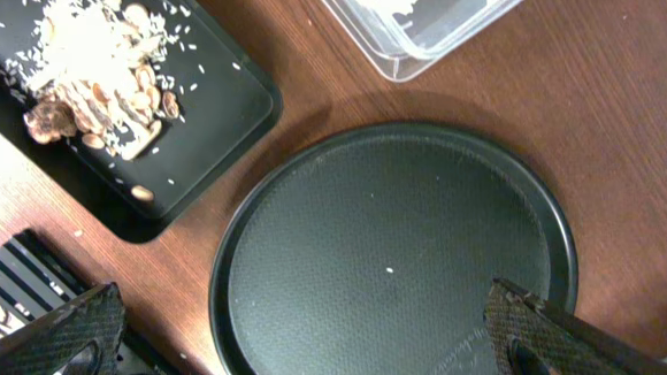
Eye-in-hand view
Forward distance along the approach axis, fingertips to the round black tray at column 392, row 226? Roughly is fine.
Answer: Around 24 centimeters.
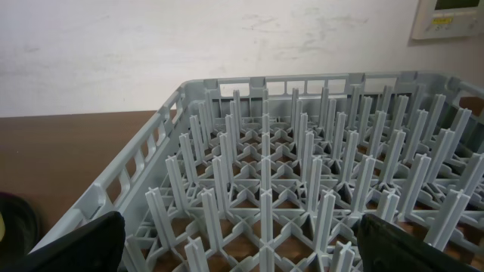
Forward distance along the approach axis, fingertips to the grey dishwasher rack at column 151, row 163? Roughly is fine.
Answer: Around 22 centimeters.
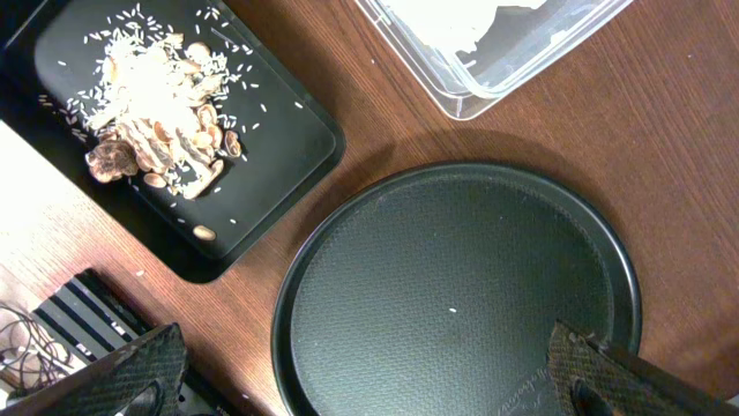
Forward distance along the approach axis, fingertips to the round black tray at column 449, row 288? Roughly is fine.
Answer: Around 23 centimeters.
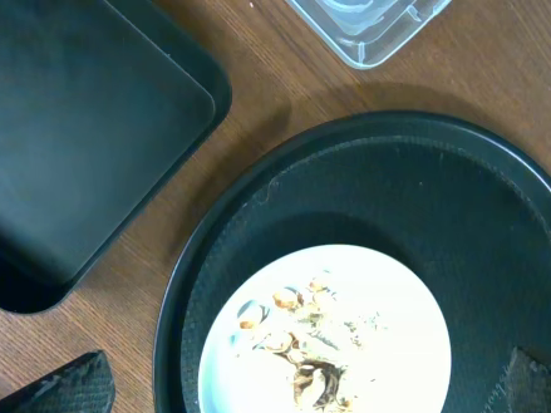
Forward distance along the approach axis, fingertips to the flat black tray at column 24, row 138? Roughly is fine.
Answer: Around 18 centimeters.
